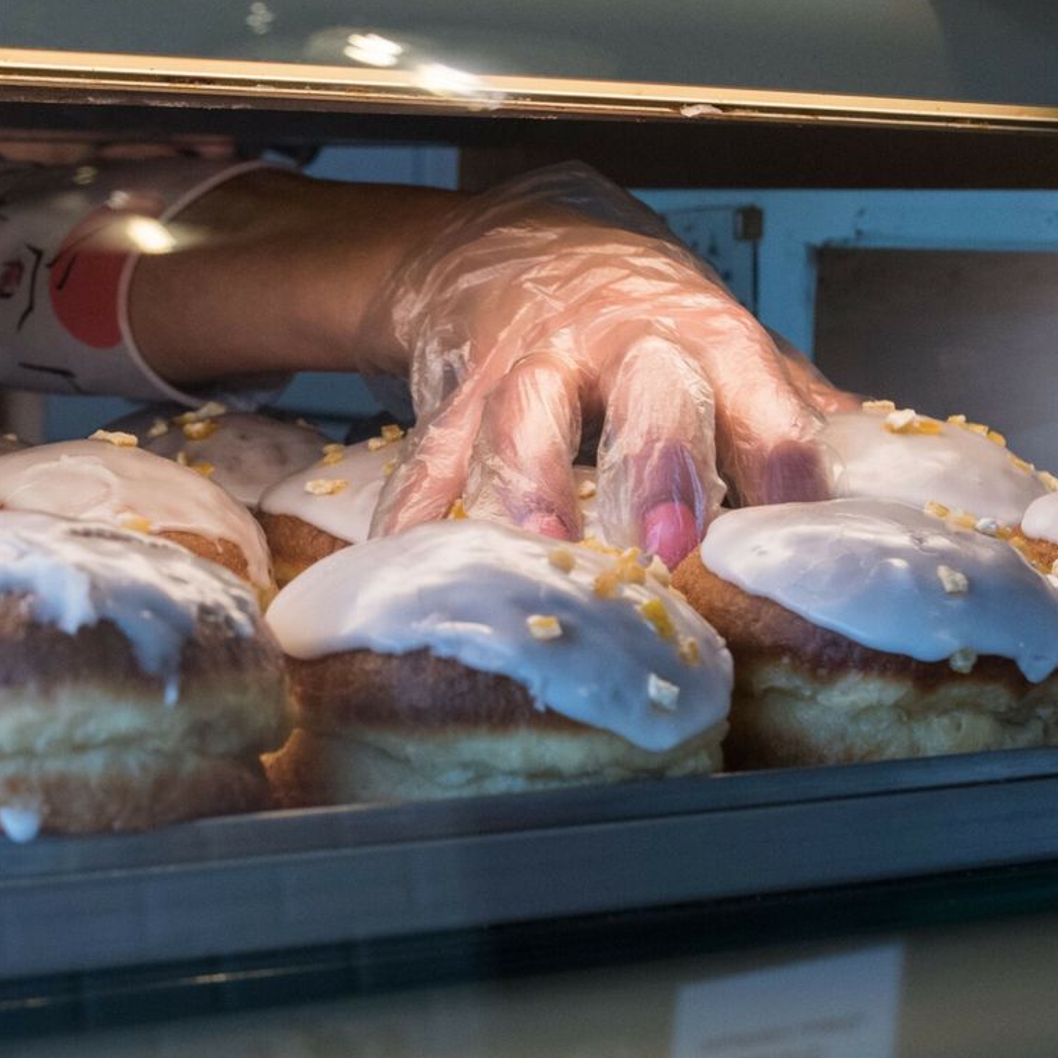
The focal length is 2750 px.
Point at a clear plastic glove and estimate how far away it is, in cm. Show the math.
Location: (584, 363)
Opposite edges: (374, 303), (819, 456)
Size in pixels = sqrt((819 - 374)**2 + (456 - 303)**2) = 471 px
Actual size ~ 11.0 cm
Depth = focal length * actual size / size in pixels = 2750 * 11.0 / 471 = 64.2 cm
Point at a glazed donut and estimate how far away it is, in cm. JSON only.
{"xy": [31, 687], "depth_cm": 47.9}
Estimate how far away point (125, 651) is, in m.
0.484
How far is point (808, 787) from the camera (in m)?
0.519
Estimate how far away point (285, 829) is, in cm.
48.6
